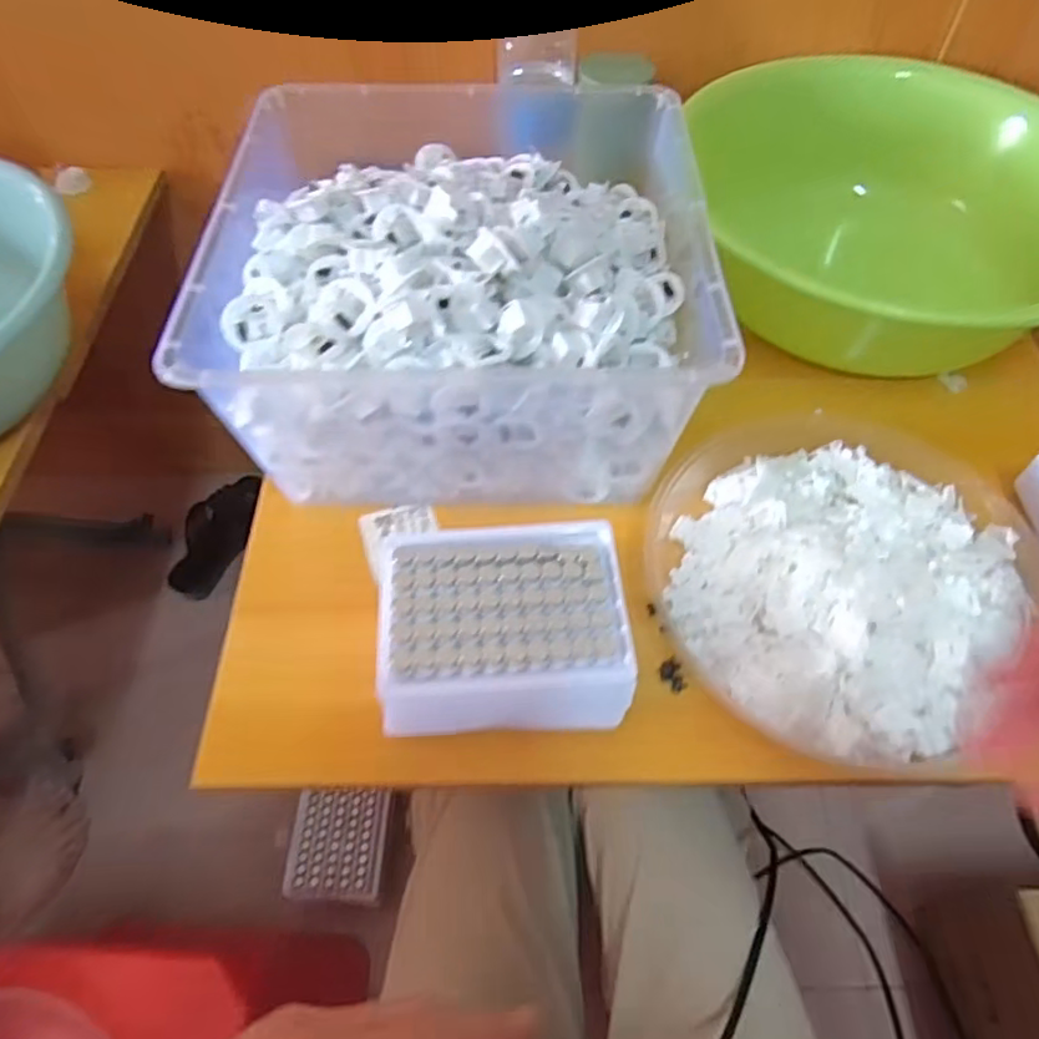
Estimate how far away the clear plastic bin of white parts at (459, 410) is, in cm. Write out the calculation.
Endpoints: (151, 358), (745, 358)
Actual size: about 41.3 cm
Apparent size = 745 - 151 = 594 px
Focal length: about 720 px
Depth = focal length * actual size / apparent size = 720 * 41.3 / 594 = 50.1 cm
